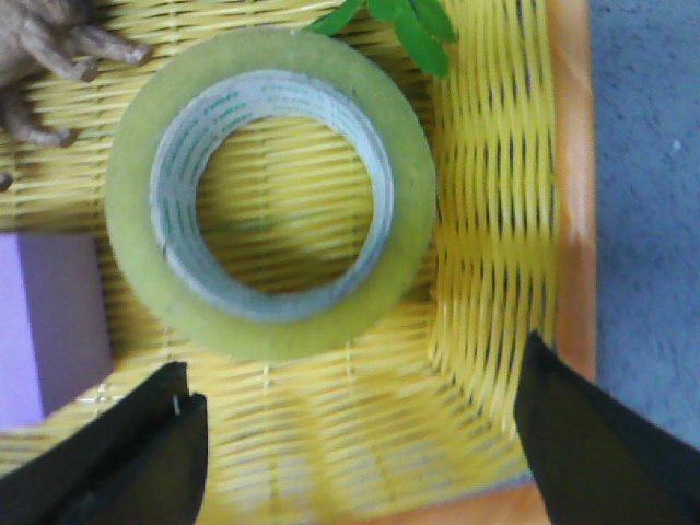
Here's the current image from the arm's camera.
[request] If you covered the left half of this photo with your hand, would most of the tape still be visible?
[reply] no
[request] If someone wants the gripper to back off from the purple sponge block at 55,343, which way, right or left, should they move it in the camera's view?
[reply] right
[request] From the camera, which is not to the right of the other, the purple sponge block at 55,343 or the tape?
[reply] the purple sponge block
